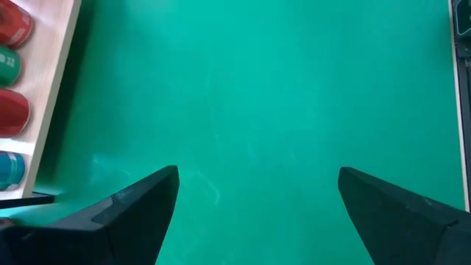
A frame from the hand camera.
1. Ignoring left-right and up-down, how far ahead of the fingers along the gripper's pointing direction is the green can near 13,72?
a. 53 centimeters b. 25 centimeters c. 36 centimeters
b
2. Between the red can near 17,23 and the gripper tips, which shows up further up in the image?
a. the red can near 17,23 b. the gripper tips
a
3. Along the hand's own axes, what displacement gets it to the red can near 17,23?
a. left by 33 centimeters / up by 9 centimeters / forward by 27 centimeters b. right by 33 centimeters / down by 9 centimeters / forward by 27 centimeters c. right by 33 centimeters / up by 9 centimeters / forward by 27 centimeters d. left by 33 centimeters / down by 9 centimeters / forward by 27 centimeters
a
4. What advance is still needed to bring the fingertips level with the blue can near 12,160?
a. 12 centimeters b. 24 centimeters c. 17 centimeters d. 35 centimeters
c
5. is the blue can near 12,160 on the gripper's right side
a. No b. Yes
a
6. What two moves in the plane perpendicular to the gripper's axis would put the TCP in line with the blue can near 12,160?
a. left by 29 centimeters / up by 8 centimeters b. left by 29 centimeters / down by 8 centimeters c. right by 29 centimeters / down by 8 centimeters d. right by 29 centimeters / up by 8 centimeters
b
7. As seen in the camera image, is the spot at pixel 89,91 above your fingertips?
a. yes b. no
a
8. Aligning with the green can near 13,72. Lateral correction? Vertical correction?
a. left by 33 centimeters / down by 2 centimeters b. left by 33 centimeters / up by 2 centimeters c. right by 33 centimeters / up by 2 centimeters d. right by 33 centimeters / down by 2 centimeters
b
